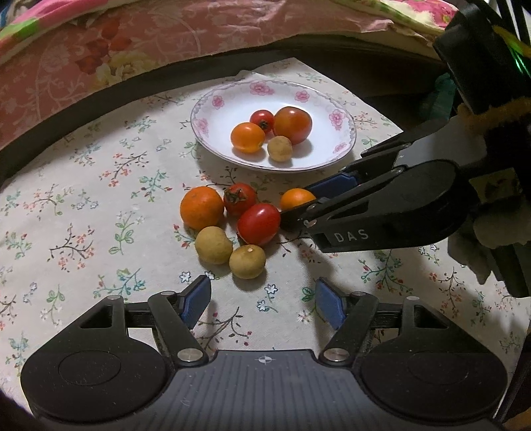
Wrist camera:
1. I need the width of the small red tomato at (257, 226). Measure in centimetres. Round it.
~4 cm
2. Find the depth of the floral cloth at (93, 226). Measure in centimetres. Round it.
~19 cm
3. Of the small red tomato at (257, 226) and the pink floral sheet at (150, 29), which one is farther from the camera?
The pink floral sheet
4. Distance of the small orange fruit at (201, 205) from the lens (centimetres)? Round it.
~19 cm
